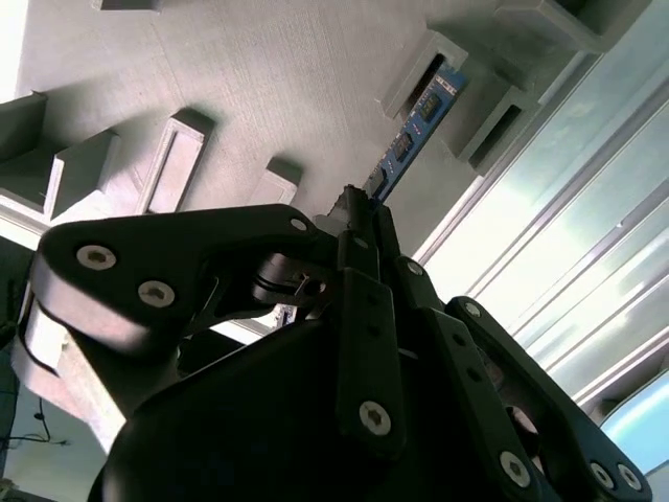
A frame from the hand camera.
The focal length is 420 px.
Between pixel (204, 153) and pixel (532, 89), how far is it in millimetres? About 152 mm
Of pixel (53, 469) and pixel (518, 314), which one is farther from the camera? Pixel (53, 469)
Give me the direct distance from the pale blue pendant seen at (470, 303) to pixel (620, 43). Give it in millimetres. Not visible
How far does the grey slotted plate seen at (262, 85) lie from the point of view of this shot in millimetres? About 182 mm
